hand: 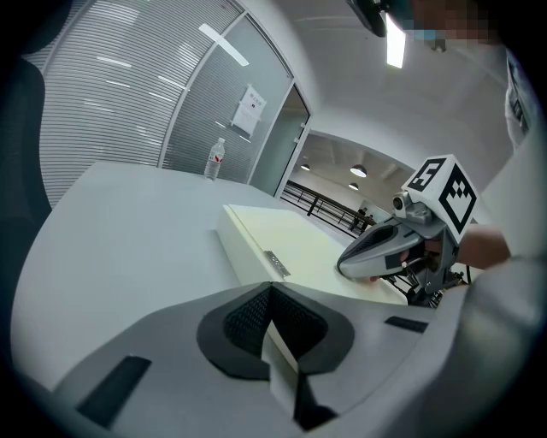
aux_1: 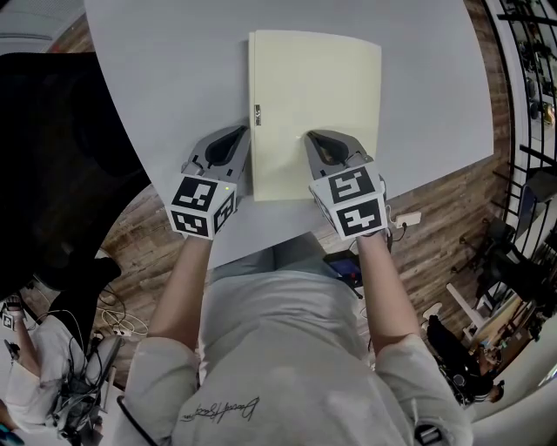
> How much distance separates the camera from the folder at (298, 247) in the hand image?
18.7cm
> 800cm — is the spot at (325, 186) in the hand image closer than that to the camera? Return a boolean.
true
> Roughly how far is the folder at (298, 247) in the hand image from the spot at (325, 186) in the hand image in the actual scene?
465.0cm
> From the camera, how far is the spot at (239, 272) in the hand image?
16.2cm
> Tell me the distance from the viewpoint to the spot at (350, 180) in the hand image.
380.4cm
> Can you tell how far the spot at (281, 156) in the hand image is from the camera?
222.4cm
